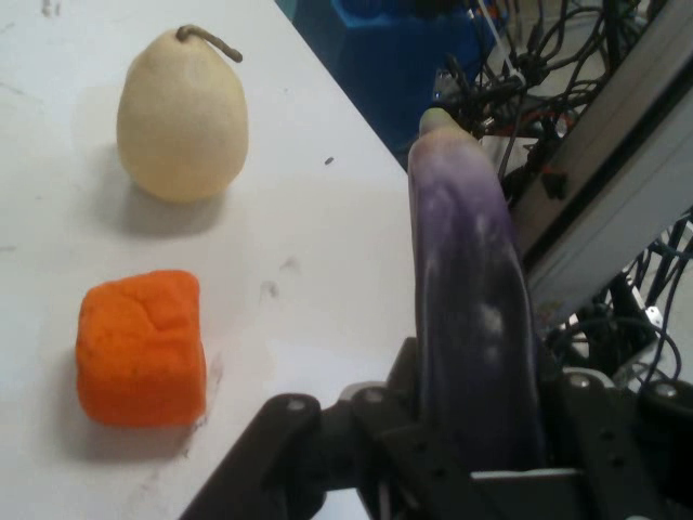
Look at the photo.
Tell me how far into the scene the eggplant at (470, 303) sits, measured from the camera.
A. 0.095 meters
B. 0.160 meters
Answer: B
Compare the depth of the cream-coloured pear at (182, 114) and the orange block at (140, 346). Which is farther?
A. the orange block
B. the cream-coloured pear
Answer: B
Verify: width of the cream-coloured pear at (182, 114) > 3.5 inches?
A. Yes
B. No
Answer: B
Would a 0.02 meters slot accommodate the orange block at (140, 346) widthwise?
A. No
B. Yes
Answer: A
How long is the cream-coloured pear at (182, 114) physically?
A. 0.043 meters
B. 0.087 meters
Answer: B
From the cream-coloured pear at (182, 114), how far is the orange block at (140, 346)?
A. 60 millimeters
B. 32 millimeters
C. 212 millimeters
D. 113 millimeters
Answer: D
